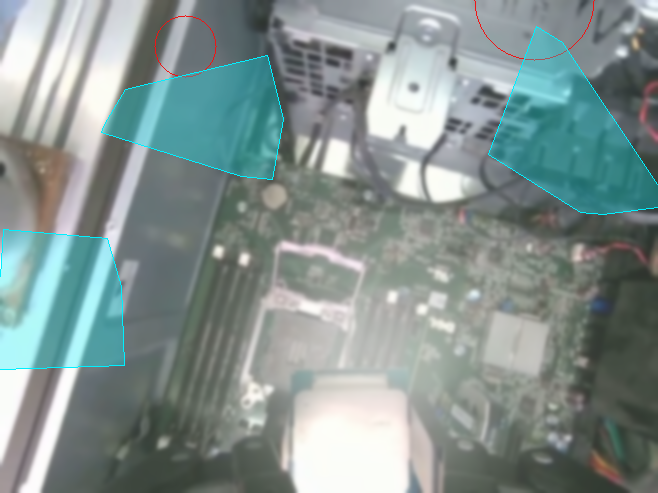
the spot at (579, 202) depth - 0.304 m
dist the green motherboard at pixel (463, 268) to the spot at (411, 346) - 0.076 m
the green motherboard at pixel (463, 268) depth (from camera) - 0.321 m
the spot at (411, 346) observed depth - 0.297 m
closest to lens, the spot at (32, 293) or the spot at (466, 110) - The spot at (466, 110)
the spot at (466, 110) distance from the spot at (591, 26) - 0.089 m
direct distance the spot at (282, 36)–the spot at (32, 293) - 0.291 m
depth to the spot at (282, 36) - 0.264 m
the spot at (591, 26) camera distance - 0.218 m
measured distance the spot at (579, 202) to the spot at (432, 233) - 0.110 m
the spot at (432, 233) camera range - 0.323 m
